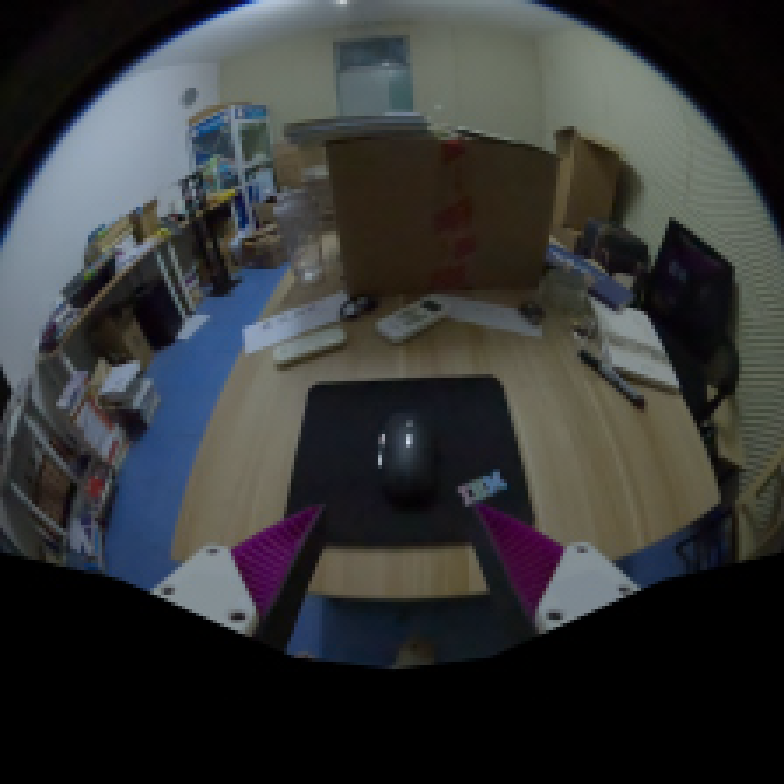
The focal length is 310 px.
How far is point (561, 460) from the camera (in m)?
0.32
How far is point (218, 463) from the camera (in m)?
0.34
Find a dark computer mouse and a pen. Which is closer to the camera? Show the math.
Dark computer mouse: pixel (407, 446), depth ~ 29.7 cm
Pen: pixel (586, 358), depth ~ 42.1 cm
Comparison: 29.7 < 42.1
Answer: dark computer mouse
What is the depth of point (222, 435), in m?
0.37
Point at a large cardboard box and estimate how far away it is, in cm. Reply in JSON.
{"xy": [421, 211], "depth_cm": 44.5}
